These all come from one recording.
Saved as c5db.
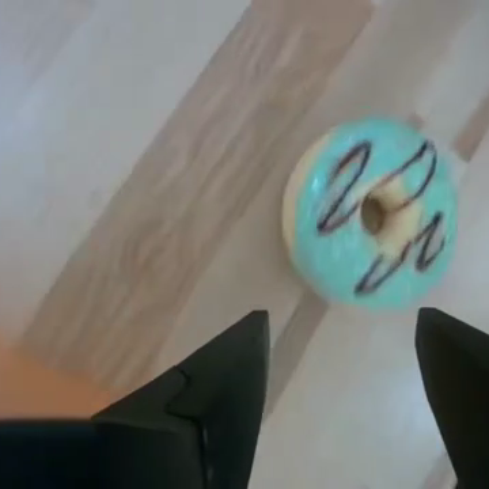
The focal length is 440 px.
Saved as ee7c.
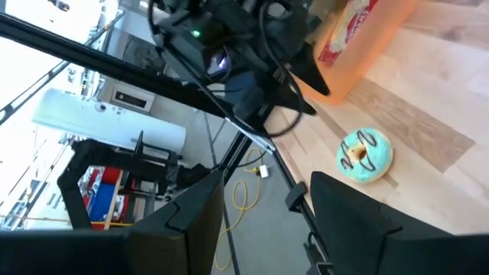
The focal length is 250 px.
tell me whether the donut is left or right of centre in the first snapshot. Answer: Right
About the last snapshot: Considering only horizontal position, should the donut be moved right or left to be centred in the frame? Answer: Left
